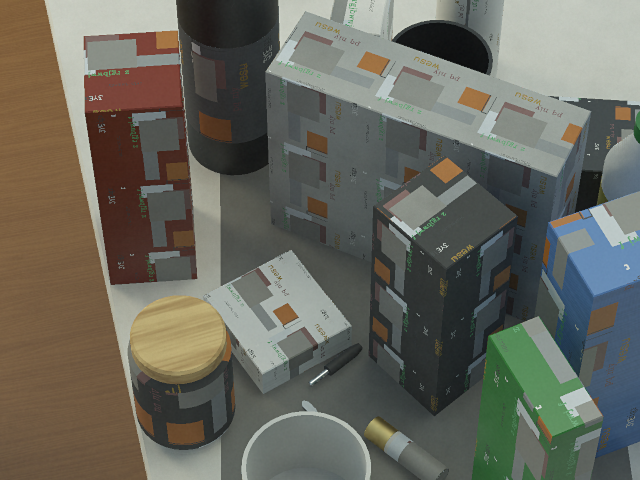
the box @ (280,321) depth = 148 cm.
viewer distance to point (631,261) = 127 cm.
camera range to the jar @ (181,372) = 136 cm.
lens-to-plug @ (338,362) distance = 148 cm.
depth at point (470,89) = 141 cm.
